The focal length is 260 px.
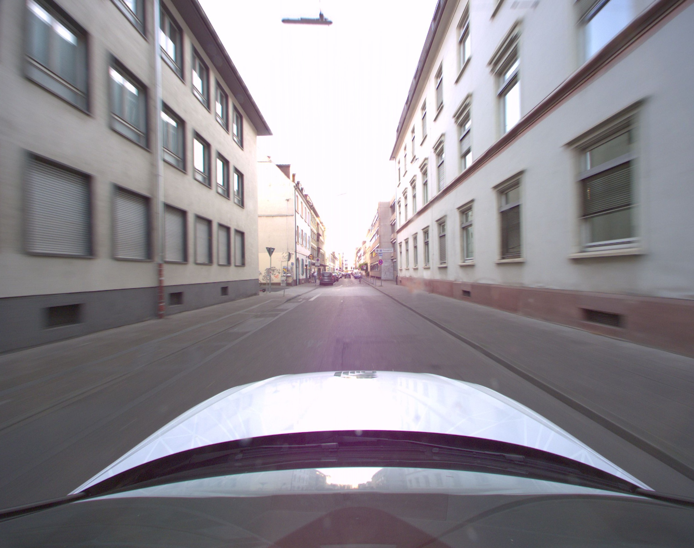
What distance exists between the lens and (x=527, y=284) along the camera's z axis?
302 inches

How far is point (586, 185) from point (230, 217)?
1419 cm

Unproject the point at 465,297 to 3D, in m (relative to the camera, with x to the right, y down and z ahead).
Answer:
(5.13, 1.13, 11.76)

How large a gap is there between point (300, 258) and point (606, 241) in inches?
1178

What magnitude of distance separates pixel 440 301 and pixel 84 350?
11566 mm

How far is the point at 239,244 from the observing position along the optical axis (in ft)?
50.0

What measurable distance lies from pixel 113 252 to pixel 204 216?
4.75 metres

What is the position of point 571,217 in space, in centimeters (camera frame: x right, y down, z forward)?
(516, -126, 609)

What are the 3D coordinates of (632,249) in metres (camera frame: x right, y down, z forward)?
(5.16, -0.42, 4.78)

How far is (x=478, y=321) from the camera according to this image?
7.39 meters

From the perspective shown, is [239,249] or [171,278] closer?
[171,278]

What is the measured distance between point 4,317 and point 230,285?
8996mm

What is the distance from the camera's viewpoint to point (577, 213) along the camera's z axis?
19.7ft

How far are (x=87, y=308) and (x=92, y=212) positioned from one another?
234cm

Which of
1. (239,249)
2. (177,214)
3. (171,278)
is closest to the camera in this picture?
(171,278)

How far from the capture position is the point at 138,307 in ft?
25.3

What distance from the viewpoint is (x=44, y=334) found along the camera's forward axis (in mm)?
5316

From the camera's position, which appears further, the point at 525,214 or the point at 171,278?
the point at 171,278

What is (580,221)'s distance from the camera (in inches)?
235

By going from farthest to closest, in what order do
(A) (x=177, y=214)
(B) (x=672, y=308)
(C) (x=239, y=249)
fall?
(C) (x=239, y=249) → (A) (x=177, y=214) → (B) (x=672, y=308)

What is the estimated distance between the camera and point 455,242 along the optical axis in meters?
12.8

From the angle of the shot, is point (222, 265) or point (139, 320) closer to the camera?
point (139, 320)

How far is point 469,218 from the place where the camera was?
12.2m
